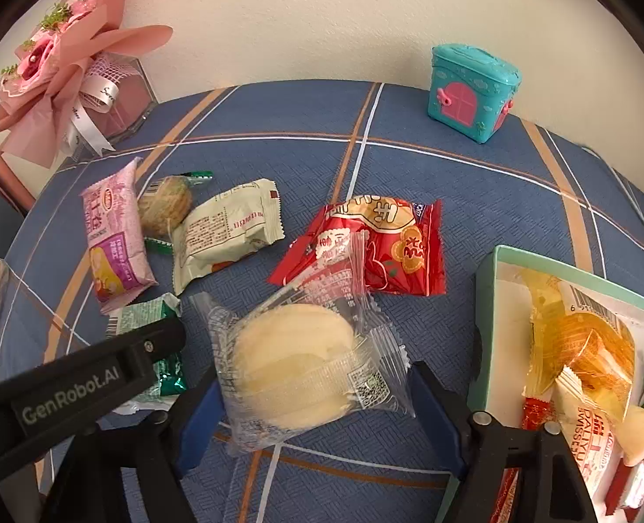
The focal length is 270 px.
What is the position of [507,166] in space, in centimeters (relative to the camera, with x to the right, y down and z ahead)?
(16.7, -9.1, 19.1)

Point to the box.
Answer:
(487, 288)

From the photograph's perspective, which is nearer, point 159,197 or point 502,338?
point 502,338

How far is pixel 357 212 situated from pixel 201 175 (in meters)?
0.146

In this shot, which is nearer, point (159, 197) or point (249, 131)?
point (159, 197)

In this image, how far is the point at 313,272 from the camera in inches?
4.63

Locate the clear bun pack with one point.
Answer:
[302, 367]

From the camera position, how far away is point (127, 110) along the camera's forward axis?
28.3cm

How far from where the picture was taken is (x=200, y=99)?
31.7cm

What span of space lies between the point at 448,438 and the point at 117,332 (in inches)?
6.72

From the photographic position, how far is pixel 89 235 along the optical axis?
0.137 m

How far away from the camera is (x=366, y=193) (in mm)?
178

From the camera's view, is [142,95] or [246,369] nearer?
[246,369]

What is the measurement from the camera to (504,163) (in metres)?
0.193

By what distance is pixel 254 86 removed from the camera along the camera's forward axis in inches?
12.11

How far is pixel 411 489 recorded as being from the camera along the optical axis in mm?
91

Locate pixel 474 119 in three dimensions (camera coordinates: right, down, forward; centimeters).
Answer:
(14.1, -13.7, 19.7)

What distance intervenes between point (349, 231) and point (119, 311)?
5.63 inches

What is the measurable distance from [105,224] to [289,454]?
0.182m
